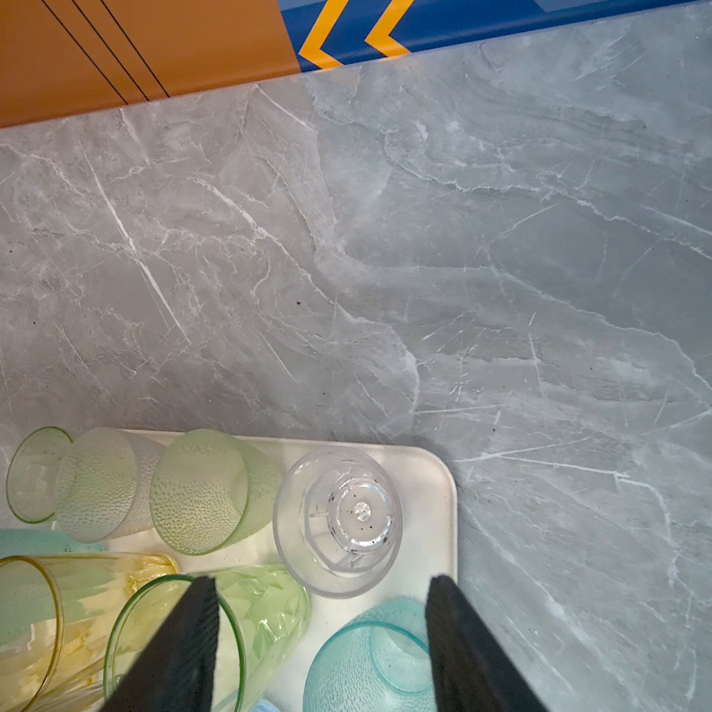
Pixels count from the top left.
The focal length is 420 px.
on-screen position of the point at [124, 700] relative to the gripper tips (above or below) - below
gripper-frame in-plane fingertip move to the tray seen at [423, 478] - right by 7.9 centimeters and down by 14.3 centimeters
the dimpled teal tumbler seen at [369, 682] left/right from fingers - right by 2.3 centimeters
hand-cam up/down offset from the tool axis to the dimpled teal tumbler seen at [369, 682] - down by 14.6 centimeters
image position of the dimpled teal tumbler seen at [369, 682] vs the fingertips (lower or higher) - lower
